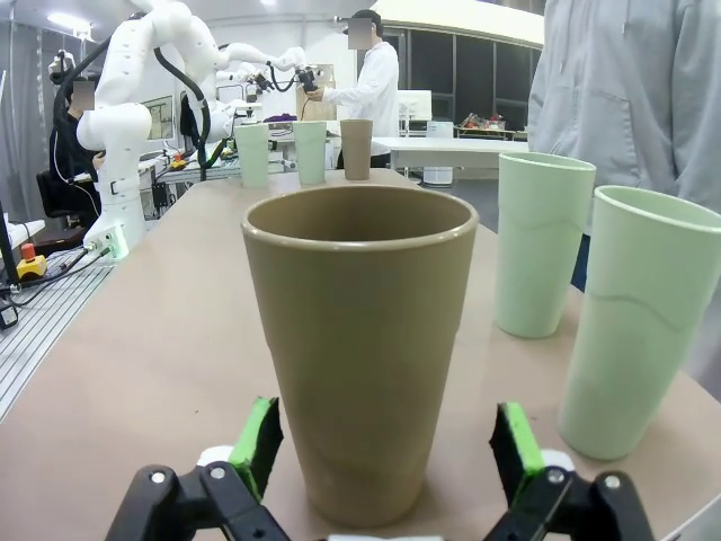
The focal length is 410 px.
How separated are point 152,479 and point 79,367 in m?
0.348

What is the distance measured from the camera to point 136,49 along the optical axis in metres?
0.836

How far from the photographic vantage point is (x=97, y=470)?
0.221 meters

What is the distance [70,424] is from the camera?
266mm

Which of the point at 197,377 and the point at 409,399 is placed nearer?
the point at 409,399

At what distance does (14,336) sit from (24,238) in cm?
44.2

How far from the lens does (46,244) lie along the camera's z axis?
2.132 metres

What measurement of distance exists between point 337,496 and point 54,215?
333.5 cm

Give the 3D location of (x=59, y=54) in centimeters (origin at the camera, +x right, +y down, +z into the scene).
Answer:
(-172.5, -135.3, 171.4)

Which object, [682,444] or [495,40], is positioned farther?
[495,40]

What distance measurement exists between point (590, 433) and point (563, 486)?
0.456 ft

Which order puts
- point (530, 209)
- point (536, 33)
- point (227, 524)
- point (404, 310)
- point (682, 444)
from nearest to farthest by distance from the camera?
point (227, 524) < point (404, 310) < point (682, 444) < point (530, 209) < point (536, 33)

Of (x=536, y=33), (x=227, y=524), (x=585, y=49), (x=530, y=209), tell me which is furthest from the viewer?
(x=536, y=33)

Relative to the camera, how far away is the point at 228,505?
0.255 feet

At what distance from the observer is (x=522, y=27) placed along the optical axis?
4.489m

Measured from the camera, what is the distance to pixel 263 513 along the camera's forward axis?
0.249 feet

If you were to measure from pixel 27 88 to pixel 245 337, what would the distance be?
4.276m

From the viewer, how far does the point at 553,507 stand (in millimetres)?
74

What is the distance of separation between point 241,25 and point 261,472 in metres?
5.408

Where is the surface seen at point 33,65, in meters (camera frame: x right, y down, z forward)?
(-3.118, -2.135, 2.733)

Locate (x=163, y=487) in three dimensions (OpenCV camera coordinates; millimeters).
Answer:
(-43, 47, 79)

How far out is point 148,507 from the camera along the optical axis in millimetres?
72

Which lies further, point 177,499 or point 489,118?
point 489,118
